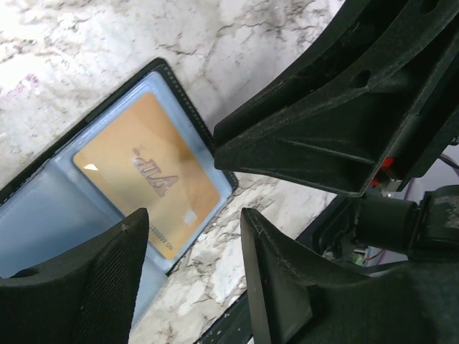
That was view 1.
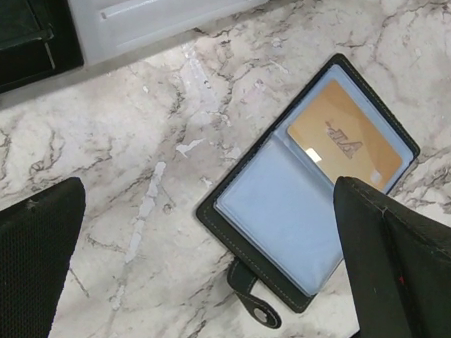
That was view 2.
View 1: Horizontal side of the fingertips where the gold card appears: left
